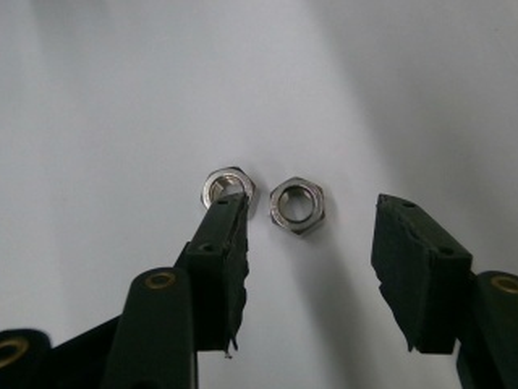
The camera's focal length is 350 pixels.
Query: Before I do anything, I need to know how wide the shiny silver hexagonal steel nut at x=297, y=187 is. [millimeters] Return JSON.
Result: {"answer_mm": 21}
